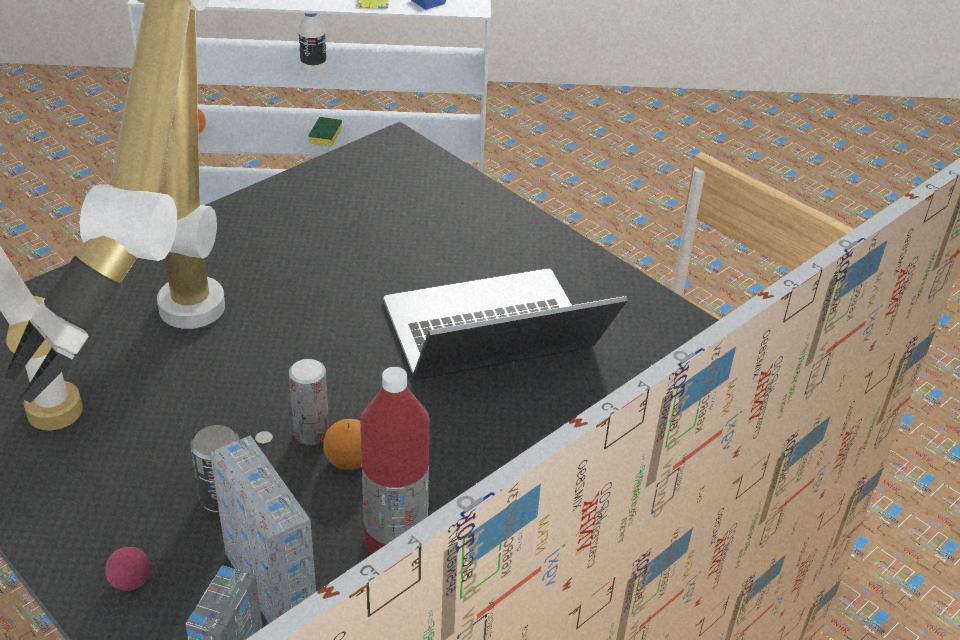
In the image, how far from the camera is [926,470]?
3.062 metres

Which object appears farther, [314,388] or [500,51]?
[500,51]

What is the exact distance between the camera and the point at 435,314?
2.010 metres

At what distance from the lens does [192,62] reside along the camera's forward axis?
5.802ft

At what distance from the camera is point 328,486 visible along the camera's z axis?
1722 millimetres

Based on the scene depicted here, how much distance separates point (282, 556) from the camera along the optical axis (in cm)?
142.3

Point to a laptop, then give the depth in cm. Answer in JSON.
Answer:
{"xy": [497, 333], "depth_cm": 178.9}

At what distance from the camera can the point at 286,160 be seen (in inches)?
159.73

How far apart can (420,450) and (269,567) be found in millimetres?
233

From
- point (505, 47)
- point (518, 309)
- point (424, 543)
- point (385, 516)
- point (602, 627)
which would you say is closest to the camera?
point (424, 543)

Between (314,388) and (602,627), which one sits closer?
(602,627)

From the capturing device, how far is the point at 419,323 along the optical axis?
6.528ft

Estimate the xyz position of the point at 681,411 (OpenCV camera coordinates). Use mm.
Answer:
(209, 95, 1231)

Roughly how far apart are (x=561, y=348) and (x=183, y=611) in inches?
28.85

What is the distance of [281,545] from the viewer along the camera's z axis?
1.410m

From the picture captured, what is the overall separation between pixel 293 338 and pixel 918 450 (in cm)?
188.6

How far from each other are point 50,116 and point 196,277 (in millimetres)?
2596

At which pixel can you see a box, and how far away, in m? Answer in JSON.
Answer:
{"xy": [263, 527], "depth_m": 1.400}

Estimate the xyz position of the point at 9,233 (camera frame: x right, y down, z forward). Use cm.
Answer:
(-146.0, -26.8, 368.0)
